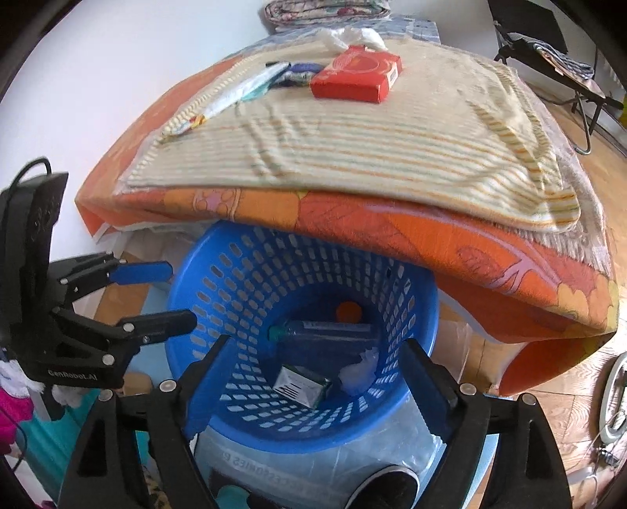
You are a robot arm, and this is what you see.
The z-distance from the camera to the spot at pixel (290,208) is 16.4 centimetres.
The z-distance from the camera to the spot at pixel (149,211) is 24.7 centimetres.
The z-distance from the camera to the spot at pixel (455,127) is 16.1 centimetres.
The z-distance from the camera to the spot at pixel (419,423) is 31.6 centimetres.
The z-distance from the camera to the spot at pixel (480,382) is 32.5 centimetres.
The z-distance from the camera to the spot at pixel (228,183) is 18.7 centimetres.
The spot at pixel (237,88) sits 24.8 centimetres from the camera.
